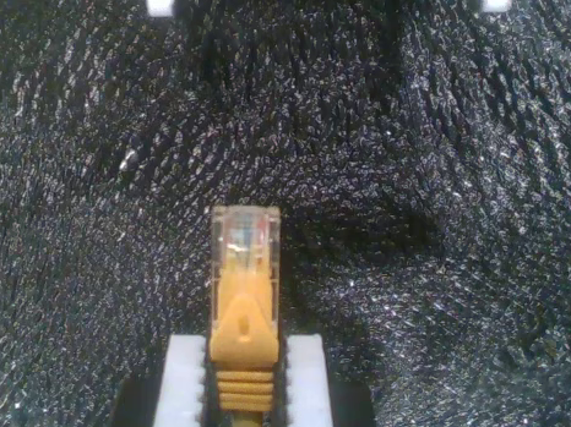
Query: Report the depth value at point <288, 266>.
Result: around 18.2 inches
Query: How far are point <548, 266> and point <52, 70> from each other?
Result: around 13.3 inches
Query: What's the z-distance of point <52, 70> from the camera?
Result: around 19.5 inches
Query: Let me know the depth of point <141, 217>.
Result: around 18.7 inches
Query: In this image, is point <386, 105> over 10 inches away from the camera? Write 1 for yes and 0 for no.
Result: 1
Query: What's the distance to point <548, 266> from the camera position?
Result: around 17.8 inches
